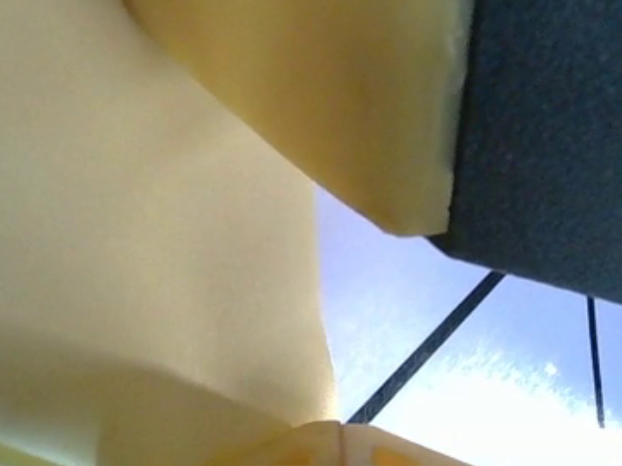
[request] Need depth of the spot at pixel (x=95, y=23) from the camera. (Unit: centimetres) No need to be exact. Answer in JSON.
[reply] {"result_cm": 7}
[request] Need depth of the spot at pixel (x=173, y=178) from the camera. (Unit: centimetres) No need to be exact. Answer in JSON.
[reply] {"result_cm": 8}
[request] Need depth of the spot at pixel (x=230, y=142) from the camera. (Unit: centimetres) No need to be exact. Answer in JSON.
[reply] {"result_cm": 8}
